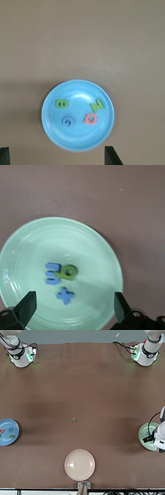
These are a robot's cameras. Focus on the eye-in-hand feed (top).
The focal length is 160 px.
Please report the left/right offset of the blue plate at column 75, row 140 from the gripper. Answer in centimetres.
3.5 to the right

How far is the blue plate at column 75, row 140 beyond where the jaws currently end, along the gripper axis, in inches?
11.2

